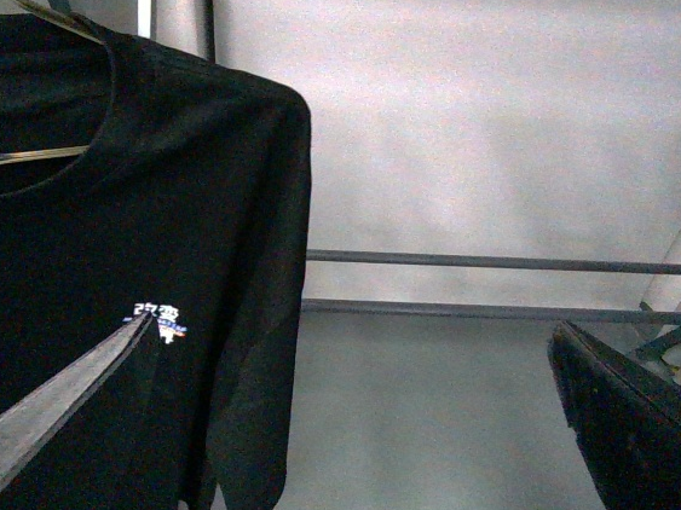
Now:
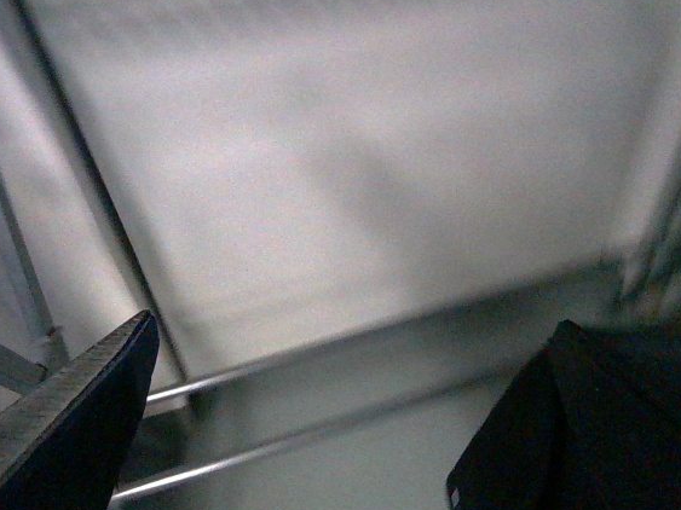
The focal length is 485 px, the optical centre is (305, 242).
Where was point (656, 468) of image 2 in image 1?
on the gripper
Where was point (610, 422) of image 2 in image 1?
on the gripper
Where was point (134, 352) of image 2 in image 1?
on the gripper
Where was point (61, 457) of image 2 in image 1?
on the gripper
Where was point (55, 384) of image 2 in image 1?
on the gripper
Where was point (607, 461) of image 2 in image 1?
on the gripper
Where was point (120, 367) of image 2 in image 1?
on the gripper
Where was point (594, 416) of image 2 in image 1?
on the gripper
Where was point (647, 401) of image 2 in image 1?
on the gripper
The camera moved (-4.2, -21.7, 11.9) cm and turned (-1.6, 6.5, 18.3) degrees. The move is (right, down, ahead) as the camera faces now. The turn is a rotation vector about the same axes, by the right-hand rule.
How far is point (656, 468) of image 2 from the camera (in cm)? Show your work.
In image 1: it moves with the camera, so can't triangulate
Estimated depth ≈ 7.3 cm
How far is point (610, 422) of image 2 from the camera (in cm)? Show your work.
In image 1: it moves with the camera, so can't triangulate
Estimated depth ≈ 8.2 cm
